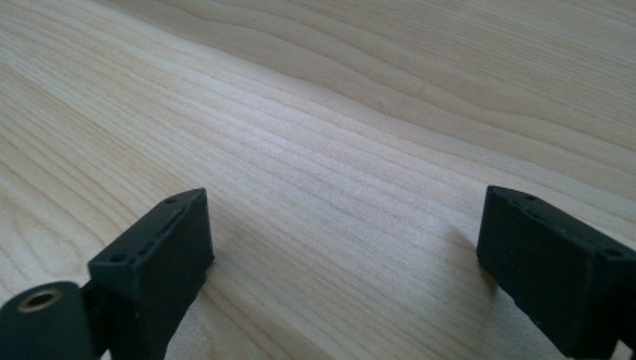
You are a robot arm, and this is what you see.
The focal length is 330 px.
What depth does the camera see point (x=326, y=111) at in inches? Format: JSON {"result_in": 5}
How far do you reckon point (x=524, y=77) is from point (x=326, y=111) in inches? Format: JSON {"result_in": 3}
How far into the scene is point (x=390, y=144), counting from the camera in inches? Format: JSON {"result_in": 5}
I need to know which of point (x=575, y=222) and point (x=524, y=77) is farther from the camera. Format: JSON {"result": "point (x=524, y=77)"}
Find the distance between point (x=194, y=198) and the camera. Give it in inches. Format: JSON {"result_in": 3}
